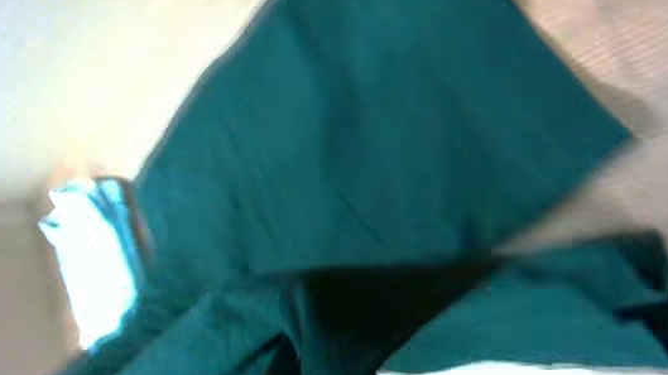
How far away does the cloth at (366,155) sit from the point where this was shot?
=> 33.9 cm
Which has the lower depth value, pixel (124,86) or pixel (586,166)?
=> Pixel (586,166)
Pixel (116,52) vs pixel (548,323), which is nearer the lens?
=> Pixel (548,323)
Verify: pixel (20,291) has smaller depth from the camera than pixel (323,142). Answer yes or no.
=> No
